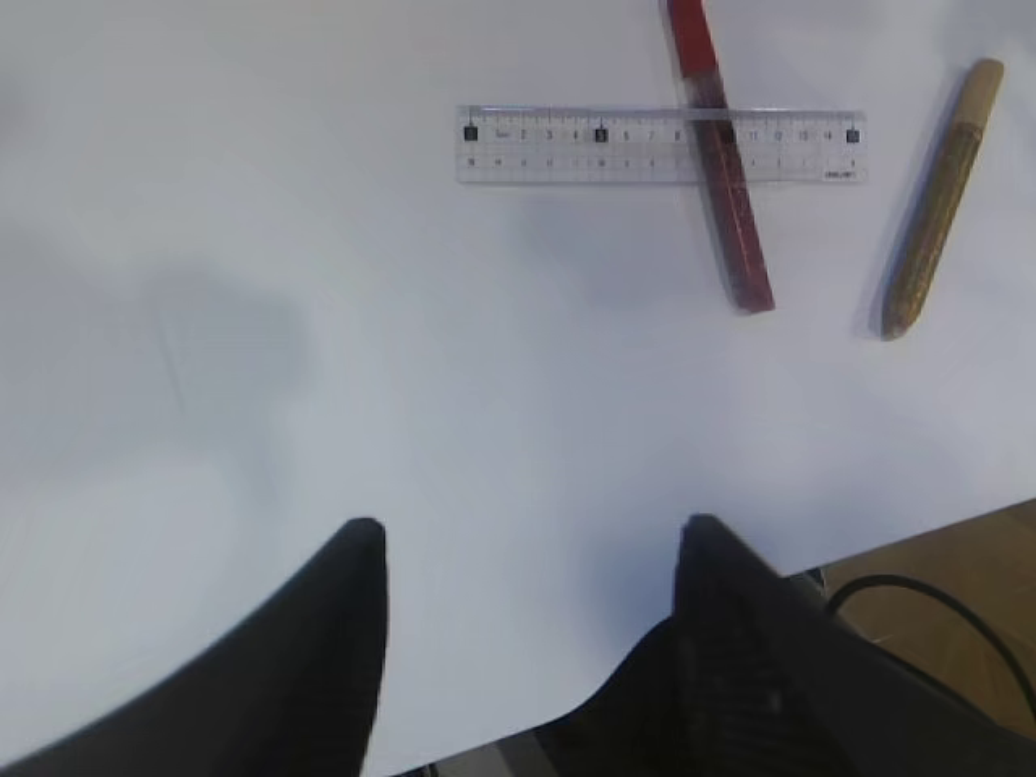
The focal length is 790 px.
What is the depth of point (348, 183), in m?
0.298
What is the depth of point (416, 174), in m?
0.304
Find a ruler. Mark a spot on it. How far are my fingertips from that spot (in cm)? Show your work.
Where the fingertips would meet: pixel (533, 572), depth ≈ 12.0 cm
Ruler: pixel (534, 146), depth ≈ 31.1 cm
Forward = object depth − fingertip depth = 31.1 − 12.0 = 19.1 cm
Right of the fingertips ≈ 0.4 cm
Down from the fingertips ≈ -11.6 cm
Total distance = √(forward² + right² + down²) = √(19.1² + 0.4² + (-11.6)²) = 22.4 cm
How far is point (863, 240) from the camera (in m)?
0.344
